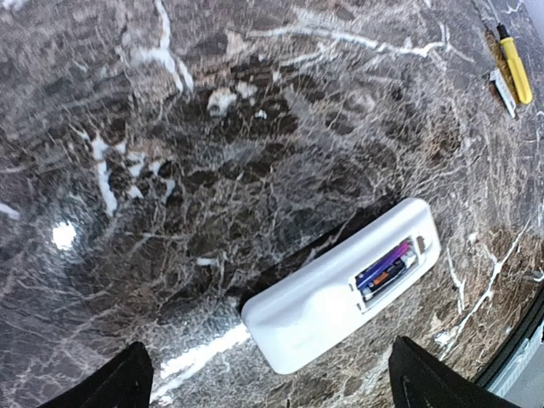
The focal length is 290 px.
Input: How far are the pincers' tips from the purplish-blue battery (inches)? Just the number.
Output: 3.5
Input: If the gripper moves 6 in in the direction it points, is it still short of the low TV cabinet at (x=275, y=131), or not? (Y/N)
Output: no low TV cabinet visible
